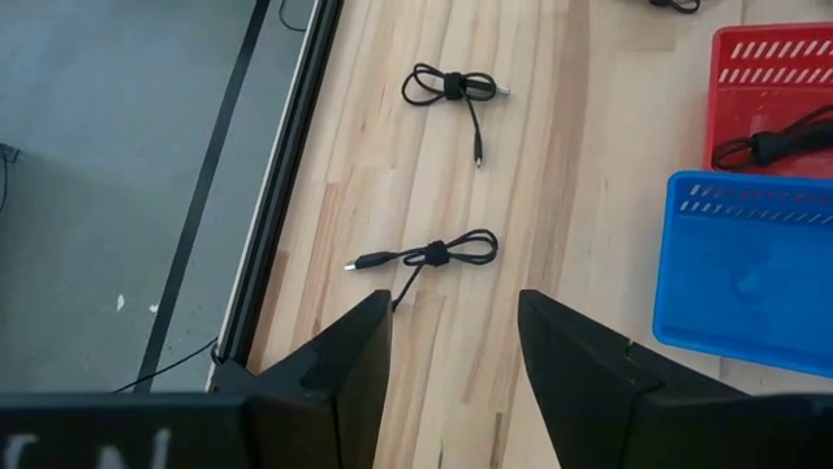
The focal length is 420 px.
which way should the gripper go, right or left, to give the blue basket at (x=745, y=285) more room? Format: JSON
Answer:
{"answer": "left"}
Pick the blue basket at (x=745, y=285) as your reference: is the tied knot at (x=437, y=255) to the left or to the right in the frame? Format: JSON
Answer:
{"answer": "left"}
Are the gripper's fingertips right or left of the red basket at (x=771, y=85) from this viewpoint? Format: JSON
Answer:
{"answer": "left"}
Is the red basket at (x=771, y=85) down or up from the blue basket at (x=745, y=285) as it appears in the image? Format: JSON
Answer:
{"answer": "up"}
